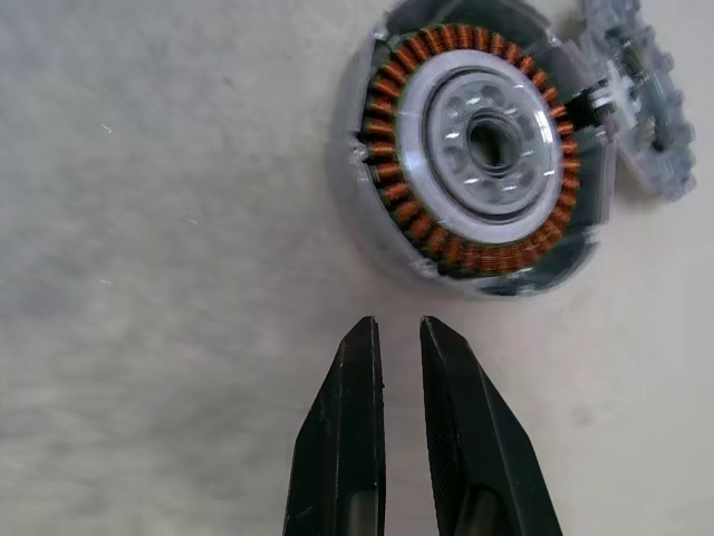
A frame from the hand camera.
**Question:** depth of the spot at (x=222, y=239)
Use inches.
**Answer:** ~4.2 inches

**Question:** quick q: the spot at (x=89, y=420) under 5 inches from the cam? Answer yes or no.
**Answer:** yes

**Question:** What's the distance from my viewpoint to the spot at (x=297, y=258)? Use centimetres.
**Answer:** ~11.3 centimetres

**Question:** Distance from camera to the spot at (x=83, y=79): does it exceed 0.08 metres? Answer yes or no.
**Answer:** yes

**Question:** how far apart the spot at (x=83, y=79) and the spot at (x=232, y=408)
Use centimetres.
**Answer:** ~8.3 centimetres

